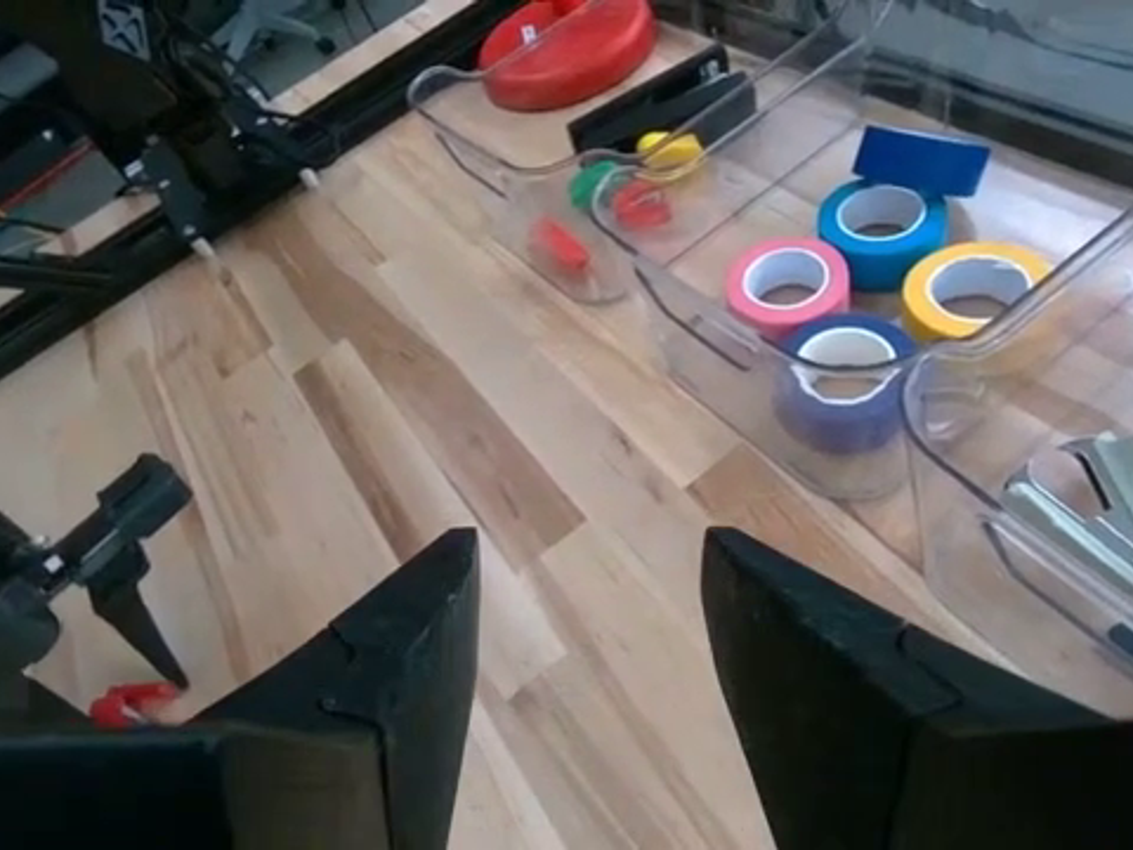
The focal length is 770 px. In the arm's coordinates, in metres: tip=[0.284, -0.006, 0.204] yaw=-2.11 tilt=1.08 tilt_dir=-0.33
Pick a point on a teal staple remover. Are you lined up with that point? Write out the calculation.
Teal staple remover: pixel (1115, 541)
Going straight down, the gripper lands at: (785, 847)
Gap right in the image: about 0.138 m
Gap up in the image: about 0.087 m
Image right, in the arm's axes = (cos(yaw), sin(yaw)) = (cos(-2.11), sin(-2.11)) = (-0.513, -0.858)
Image up, in the arm's axes = (-sin(yaw), cos(yaw)) = (0.858, -0.513)
Move = gap right * image right + gap up * image up = 0.138 * (-0.513, -0.858) + 0.087 * (0.858, -0.513) = (0.004, -0.163) m
Target = tip + move = (0.284, -0.006) + (0.004, -0.163) = (0.288, -0.169) m
Distance to move = sqrt(0.004^2 + (-0.163)^2) = 0.163 m
Lined up (within 0.02 m)? 0.163 >= 0.02, so no
